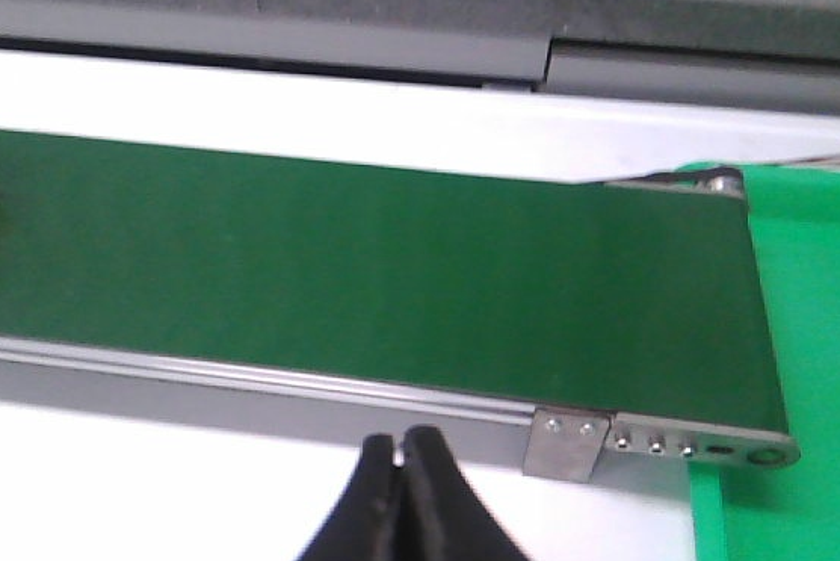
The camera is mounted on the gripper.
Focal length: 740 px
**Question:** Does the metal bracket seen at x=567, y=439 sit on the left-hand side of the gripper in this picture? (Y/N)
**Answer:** N

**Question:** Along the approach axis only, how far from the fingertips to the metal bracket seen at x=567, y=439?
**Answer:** 21.1 centimeters

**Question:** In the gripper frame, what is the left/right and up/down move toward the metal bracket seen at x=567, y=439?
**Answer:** 7.7 centimeters to the right / 12.3 centimeters down

